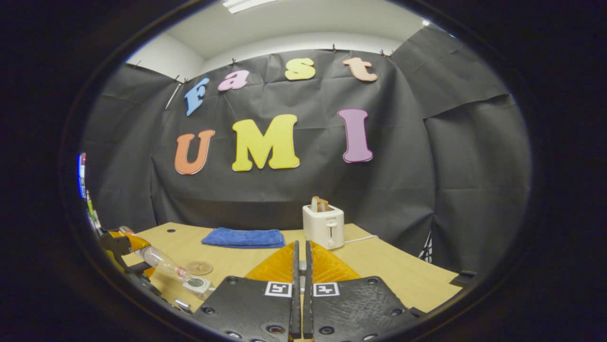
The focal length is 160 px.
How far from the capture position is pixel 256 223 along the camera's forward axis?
79.2cm

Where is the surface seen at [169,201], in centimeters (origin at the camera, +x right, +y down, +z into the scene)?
(-93.7, 13.0, 81.0)

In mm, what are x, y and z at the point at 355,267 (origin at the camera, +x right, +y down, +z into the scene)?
(163, 274, 385)

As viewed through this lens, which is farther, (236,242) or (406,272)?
(236,242)

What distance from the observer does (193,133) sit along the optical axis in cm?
78.1

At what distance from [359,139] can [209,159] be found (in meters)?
0.818

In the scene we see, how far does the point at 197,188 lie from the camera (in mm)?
787

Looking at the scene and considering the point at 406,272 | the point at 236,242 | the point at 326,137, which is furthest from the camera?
the point at 326,137

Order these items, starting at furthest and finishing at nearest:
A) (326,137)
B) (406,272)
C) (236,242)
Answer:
(326,137) → (236,242) → (406,272)

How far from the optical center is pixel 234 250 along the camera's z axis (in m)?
0.548

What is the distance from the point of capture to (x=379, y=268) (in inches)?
13.91

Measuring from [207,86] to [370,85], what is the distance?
3.638ft

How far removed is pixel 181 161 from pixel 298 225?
2.819 feet

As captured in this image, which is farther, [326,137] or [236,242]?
[326,137]

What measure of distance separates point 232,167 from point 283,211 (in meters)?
0.379

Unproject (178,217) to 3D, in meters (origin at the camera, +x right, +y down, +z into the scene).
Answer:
(-0.851, 0.251, 0.819)

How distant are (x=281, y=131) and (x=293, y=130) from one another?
2.39 inches

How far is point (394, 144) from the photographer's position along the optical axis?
0.670 m

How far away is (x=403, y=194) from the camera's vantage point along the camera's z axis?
2.224ft

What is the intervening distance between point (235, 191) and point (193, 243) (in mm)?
388

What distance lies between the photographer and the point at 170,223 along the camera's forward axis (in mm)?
817

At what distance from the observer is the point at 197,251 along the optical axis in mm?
493

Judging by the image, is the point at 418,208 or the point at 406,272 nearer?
the point at 406,272
